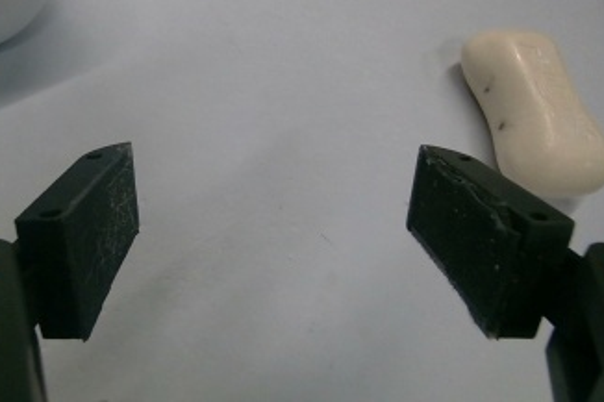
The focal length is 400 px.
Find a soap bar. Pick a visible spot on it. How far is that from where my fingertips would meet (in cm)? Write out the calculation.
Where the fingertips would meet: at (266, 162), depth ≈ 10.8 cm
Soap bar: at (538, 112), depth ≈ 18.1 cm
Ahead = object depth − fingertip depth = 18.1 − 10.8 = 7.3 cm
Right of the fingertips ≈ 12.6 cm
Down from the fingertips ≈ -2.6 cm
Straight-line distance = √(ahead² + right² + down²) = √(7.3² + 12.6² + (-2.6)²) = 14.8 cm
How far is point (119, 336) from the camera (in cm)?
13.6
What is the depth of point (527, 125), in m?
0.181
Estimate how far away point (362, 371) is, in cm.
14.6
